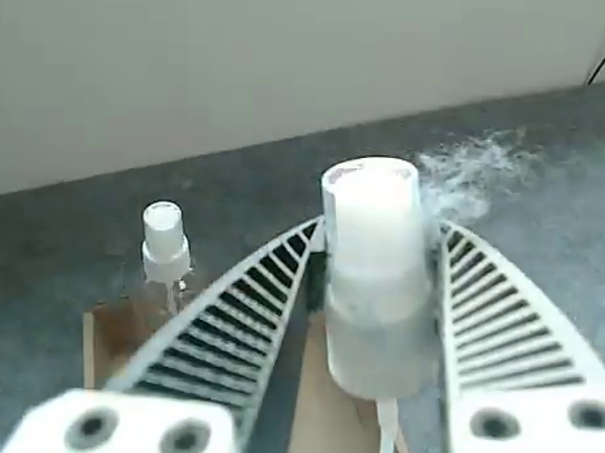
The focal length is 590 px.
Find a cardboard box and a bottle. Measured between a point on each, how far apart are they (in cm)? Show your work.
Cardboard box: pixel (335, 424), depth: about 35.8 cm
Bottle: pixel (171, 285), depth: about 30.8 cm
Offset across the image: about 12.7 cm
Depth offset = 35.8 - 30.8 = 5.0 cm
Total distance = sqrt(offset across the image^2 + depth offset^2) = sqrt(12.7^2 + 5.0^2) = 13.6 cm
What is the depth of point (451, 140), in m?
0.612
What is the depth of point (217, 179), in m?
0.527
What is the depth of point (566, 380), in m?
0.084
